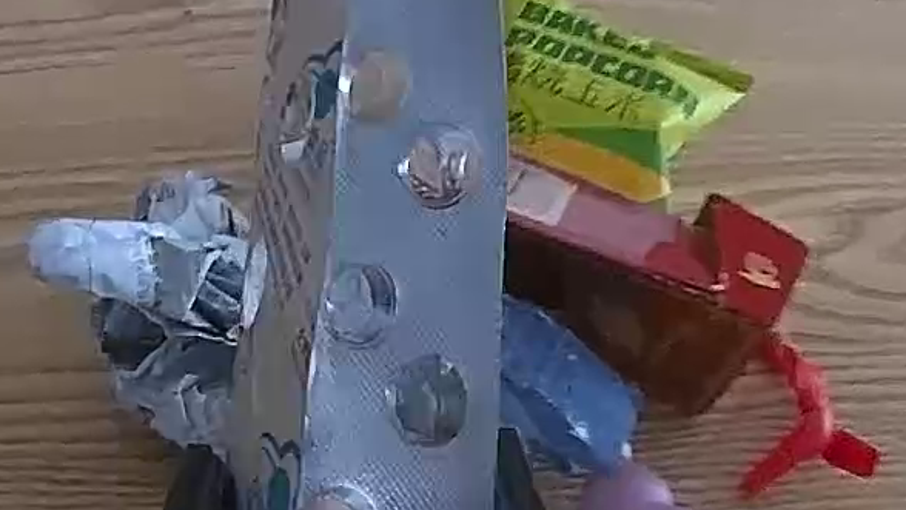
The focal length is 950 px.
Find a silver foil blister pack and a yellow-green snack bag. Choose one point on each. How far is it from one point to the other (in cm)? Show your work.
Silver foil blister pack: pixel (365, 382), depth ≈ 9.9 cm
Yellow-green snack bag: pixel (606, 104), depth ≈ 23.7 cm
Difference across the image ≈ 8.2 cm
Depth difference = 23.7 − 9.9 = 13.8 cm
Total distance = √(difference across the image² + depth difference²) = √(8.2² + 13.8²) = 16.1 cm
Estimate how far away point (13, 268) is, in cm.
24.6
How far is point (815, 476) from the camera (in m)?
0.209
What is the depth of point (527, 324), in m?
0.191
